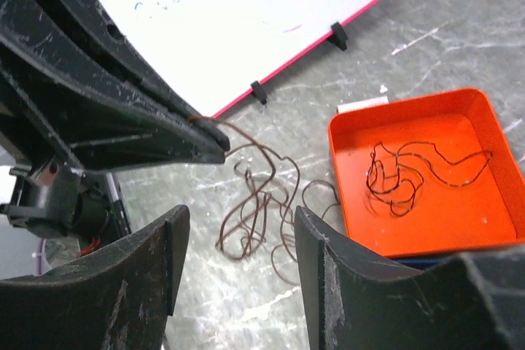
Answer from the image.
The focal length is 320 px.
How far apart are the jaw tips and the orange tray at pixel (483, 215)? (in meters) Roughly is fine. My estimate: 0.35 m.
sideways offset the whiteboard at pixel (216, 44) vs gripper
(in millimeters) My estimate is 51 mm to the left.
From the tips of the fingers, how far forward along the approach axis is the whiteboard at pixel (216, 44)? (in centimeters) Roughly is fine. Looks like 38 cm.
